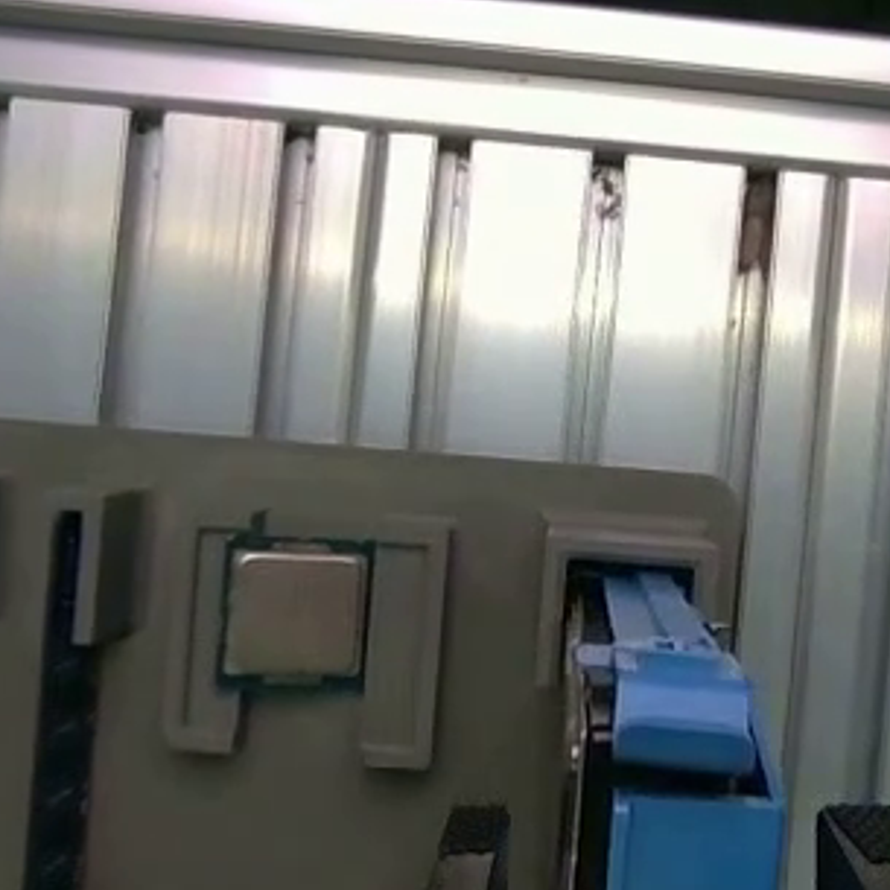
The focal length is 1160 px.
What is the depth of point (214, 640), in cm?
27.9
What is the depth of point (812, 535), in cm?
30.1
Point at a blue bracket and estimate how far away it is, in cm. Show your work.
Position in the image: (695, 818)
Endpoints: (615, 800), (781, 791)
Span in pixels = sqrt((781 - 615)**2 + (800 - 791)**2) = 166 px
Actual span ~ 2.1 cm
Distance = focal length * actual span / span in pixels = 1160 * 2.1 / 166 = 14.7 cm
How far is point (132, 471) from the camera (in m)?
0.287
